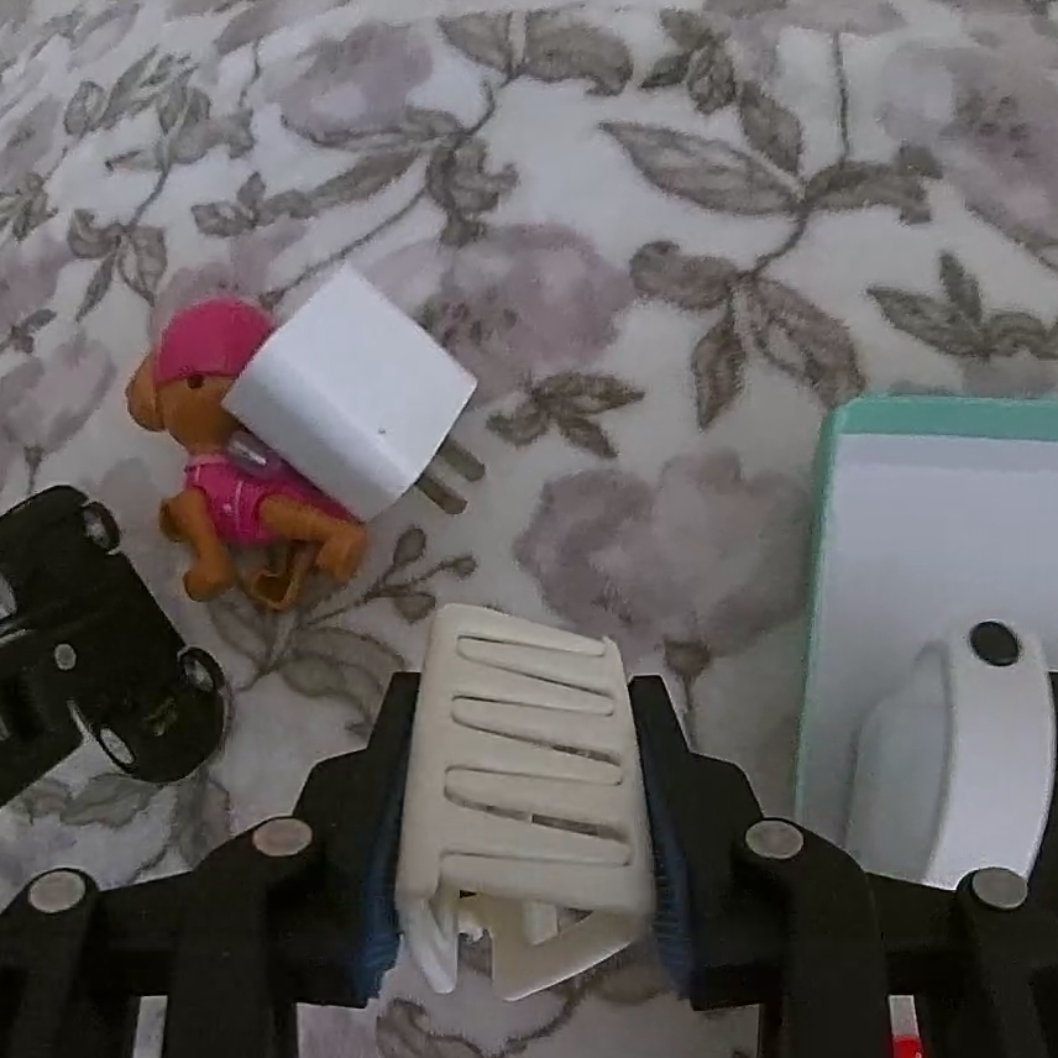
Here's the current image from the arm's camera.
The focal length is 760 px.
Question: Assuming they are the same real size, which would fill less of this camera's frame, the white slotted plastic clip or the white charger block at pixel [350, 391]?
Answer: the white charger block

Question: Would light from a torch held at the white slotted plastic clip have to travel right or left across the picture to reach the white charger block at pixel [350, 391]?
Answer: left

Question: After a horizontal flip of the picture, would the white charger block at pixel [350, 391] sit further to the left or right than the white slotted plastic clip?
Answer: right

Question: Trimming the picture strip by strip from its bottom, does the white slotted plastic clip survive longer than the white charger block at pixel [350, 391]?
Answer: no

